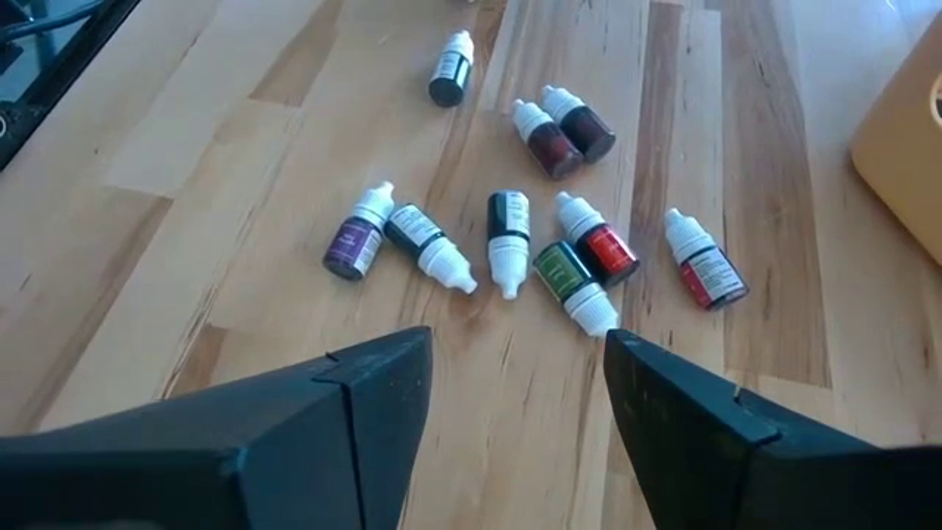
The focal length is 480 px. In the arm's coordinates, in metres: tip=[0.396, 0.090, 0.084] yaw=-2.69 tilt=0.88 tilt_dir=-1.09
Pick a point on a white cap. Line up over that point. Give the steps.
White cap: pixel (688, 237)
Going straight down, the gripper lands at: (514, 426)
Gap right in the picture ≈ 0.078 m
Gap up in the picture ≈ 0.077 m
Picture right, in the arm's axes = (cos(yaw), sin(yaw)) = (cos(-2.69), sin(-2.69)) = (-0.900, -0.436)
Picture up, in the arm's axes = (-sin(yaw), cos(yaw)) = (0.436, -0.900)
Move = gap right · picture right + gap up · picture up = 0.078 · (-0.900, -0.436) + 0.077 · (0.436, -0.900) = (-0.037, -0.103) m
Goal = tip + move = (0.396, 0.090) + (-0.037, -0.103) = (0.359, -0.013) m
Distance to move = √((-0.037)² + (-0.103)²) = 0.109 m
Lined up before moving (within 0.02 m)? 0.109 ≥ 0.02, so no
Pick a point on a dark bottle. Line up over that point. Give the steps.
Dark bottle: pixel (554, 152)
Going straight down, the gripper lands at: (514, 426)
Gap right in the picture ≈ 0.023 m
Gap up in the picture ≈ 0.123 m
Picture right, in the arm's axes = (cos(yaw), sin(yaw)) = (cos(-2.69), sin(-2.69)) = (-0.900, -0.436)
Picture up, in the arm's axes = (-sin(yaw), cos(yaw)) = (0.436, -0.900)
Move = gap right · picture right + gap up · picture up = 0.023 · (-0.900, -0.436) + 0.123 · (0.436, -0.900) = (0.033, -0.121) m
Goal = tip + move = (0.396, 0.090) + (0.033, -0.121) = (0.429, -0.031) m
Distance to move = √(0.033² + (-0.121)²) = 0.125 m
Lined up before moving (within 0.02 m)? 0.125 ≥ 0.02, so no
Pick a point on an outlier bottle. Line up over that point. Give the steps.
Outlier bottle: pixel (414, 233)
Going straight down, the gripper lands at: (514, 426)
Gap right in the picture ≈ -0.041 m
Gap up in the picture ≈ 0.076 m
Picture right, in the arm's axes = (cos(yaw), sin(yaw)) = (cos(-2.69), sin(-2.69)) = (-0.900, -0.436)
Picture up, in the arm's axes = (-sin(yaw), cos(yaw)) = (0.436, -0.900)
Move = gap right · picture right + gap up · picture up = -0.041 · (-0.900, -0.436) + 0.076 · (0.436, -0.900) = (0.070, -0.051) m
Goal = tip + move = (0.396, 0.090) + (0.070, -0.051) = (0.466, 0.039) m
Distance to move = √(0.070² + (-0.051)²) = 0.087 m
Lined up before moving (within 0.02 m)? 0.087 ≥ 0.02, so no
